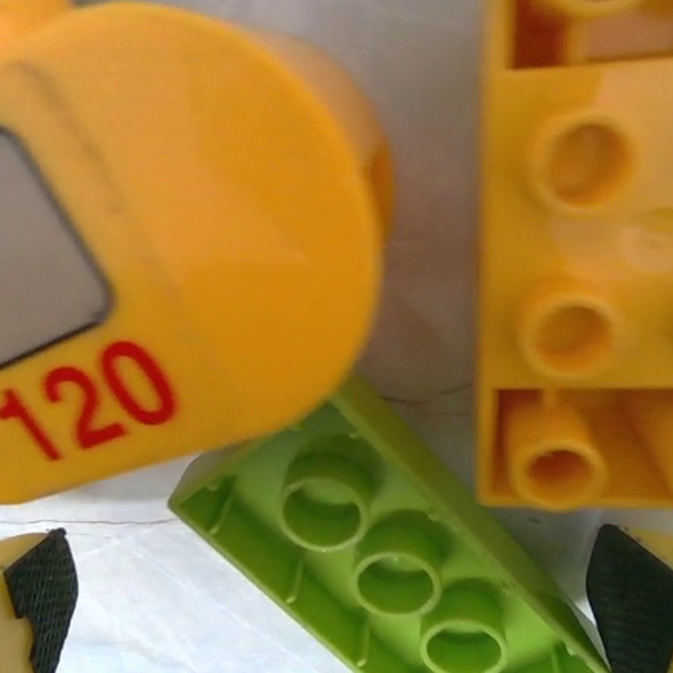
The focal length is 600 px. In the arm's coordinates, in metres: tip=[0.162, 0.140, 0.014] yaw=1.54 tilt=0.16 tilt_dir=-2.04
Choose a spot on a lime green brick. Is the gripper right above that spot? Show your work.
Lime green brick: pixel (390, 563)
Where the gripper would land: (331, 558)
Gap right in the picture ≈ 0.009 m
Gap up in the picture ≈ -0.001 m
Picture right, in the arm's axes = (cos(yaw), sin(yaw)) = (cos(1.54), sin(1.54)) = (0.031, 1.000)
Picture up, in the arm's axes = (-sin(yaw), cos(yaw)) = (-1.000, 0.031)
Move = gap right * picture right + gap up * picture up = 0.009 * (0.031, 1.000) + (-0.001) * (-1.000, 0.031) = (0.001, 0.009) m
Goal = tip + move = (0.162, 0.140) + (0.001, 0.009) = (0.163, 0.149) m
Distance to move = sqrt(0.001^2 + 0.009^2) = 0.009 m
Lined up (within 0.02 m)? 0.009 < 0.02, so yes
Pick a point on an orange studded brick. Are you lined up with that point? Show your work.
Orange studded brick: pixel (635, 241)
Where the gripper would land: (331, 558)
Gap right in the picture ≈ 0.031 m
Gap up in the picture ≈ 0.054 m
Picture right, in the arm's axes = (cos(yaw), sin(yaw)) = (cos(1.54), sin(1.54)) = (0.031, 1.000)
Picture up, in the arm's axes = (-sin(yaw), cos(yaw)) = (-1.000, 0.031)
Move = gap right * picture right + gap up * picture up = 0.031 * (0.031, 1.000) + 0.054 * (-1.000, 0.031) = (-0.053, 0.033) m
Goal = tip + move = (0.162, 0.140) + (-0.053, 0.033) = (0.109, 0.173) m
Distance to move = sqrt((-0.053)^2 + 0.033^2) = 0.062 m
Lined up (within 0.02 m)? 0.062 >= 0.02, so no
